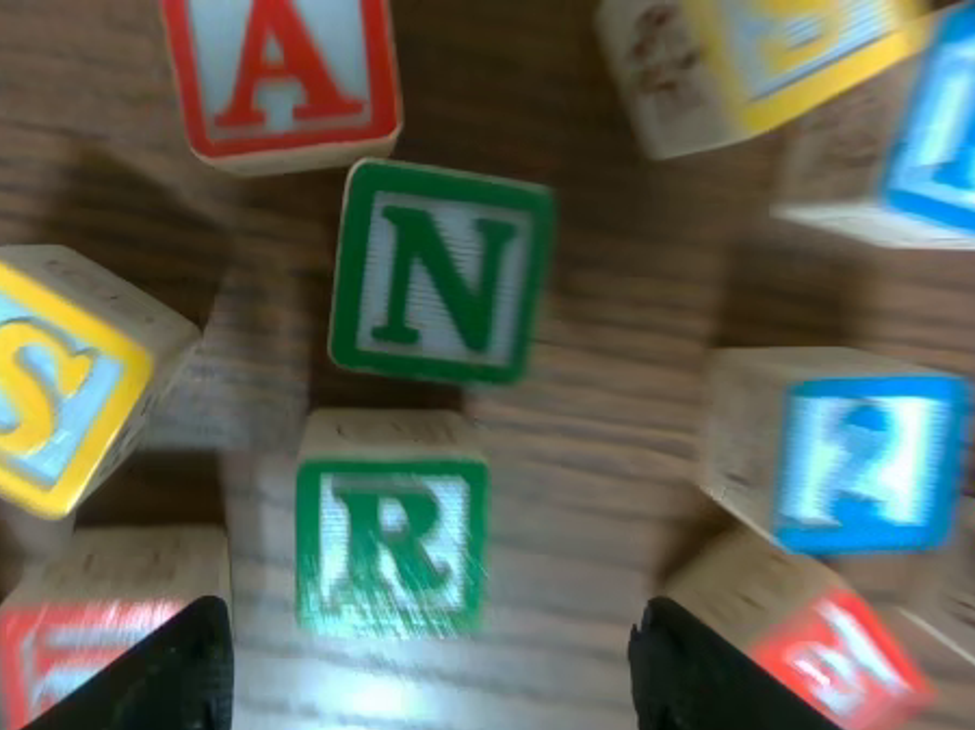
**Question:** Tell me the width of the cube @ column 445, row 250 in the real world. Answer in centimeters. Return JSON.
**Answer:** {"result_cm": 3.0}

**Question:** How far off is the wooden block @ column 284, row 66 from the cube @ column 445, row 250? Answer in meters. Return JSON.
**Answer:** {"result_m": 0.033}

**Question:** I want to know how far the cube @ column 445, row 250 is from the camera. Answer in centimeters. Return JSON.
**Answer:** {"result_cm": 10.1}

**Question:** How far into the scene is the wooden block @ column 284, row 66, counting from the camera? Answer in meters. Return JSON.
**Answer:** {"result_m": 0.094}

